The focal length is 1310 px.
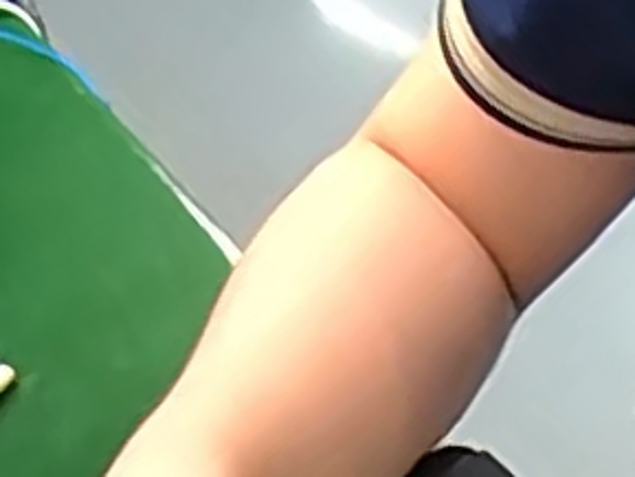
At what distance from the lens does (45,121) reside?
62.4 cm

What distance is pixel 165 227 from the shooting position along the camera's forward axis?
1.825 feet

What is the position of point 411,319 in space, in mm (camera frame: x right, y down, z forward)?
(25, 22, 354)

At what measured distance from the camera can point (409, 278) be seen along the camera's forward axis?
0.359 meters

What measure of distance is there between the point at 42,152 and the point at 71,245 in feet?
0.246

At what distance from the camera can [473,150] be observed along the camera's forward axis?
1.318 feet

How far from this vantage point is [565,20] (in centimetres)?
33.1

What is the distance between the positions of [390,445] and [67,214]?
0.269 meters

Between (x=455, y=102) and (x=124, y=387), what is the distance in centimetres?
16.8

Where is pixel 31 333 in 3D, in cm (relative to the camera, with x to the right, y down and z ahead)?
(-11.1, 3.7, 50.2)

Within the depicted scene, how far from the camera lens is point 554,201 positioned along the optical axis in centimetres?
40.3

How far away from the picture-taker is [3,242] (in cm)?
55.0

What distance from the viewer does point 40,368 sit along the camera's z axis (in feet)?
1.574

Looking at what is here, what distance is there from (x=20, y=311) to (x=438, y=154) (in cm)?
19.7

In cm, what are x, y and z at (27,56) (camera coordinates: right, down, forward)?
(-14.8, -9.3, 66.2)

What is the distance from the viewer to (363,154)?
0.415m

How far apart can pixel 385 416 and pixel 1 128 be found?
347 millimetres

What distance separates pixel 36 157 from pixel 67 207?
0.153ft
